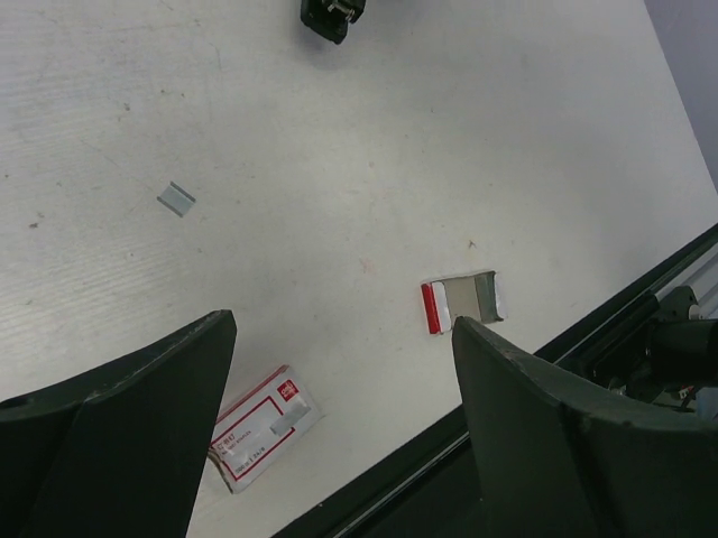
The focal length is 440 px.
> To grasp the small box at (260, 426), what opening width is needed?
41 millimetres.
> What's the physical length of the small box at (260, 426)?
64 millimetres.
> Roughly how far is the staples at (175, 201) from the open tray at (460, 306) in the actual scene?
215 millimetres.
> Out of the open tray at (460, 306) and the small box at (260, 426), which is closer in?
The small box.
